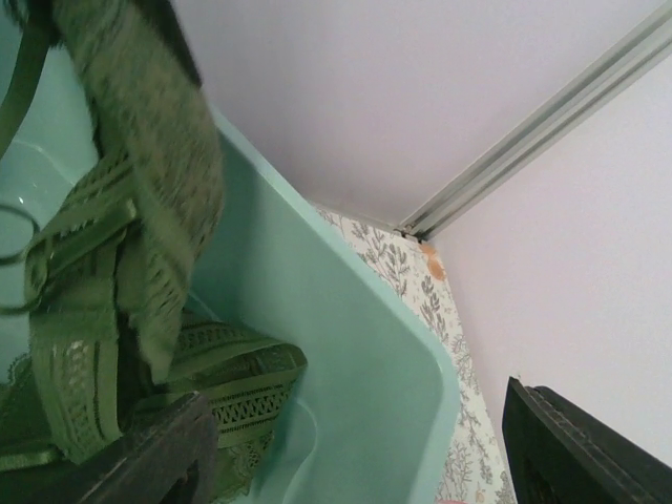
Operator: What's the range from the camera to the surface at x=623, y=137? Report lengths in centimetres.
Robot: About 41.5 centimetres from the camera.
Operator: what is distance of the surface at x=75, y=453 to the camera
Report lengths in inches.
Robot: Maybe 7.9 inches.
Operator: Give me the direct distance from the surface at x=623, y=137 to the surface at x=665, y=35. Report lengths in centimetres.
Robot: About 9.3 centimetres, straight-line.
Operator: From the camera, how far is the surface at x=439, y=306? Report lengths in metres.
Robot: 0.513 metres, roughly.
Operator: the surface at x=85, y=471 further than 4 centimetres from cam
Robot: Yes.
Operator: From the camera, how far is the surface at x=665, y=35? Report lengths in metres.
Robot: Around 0.390 metres.
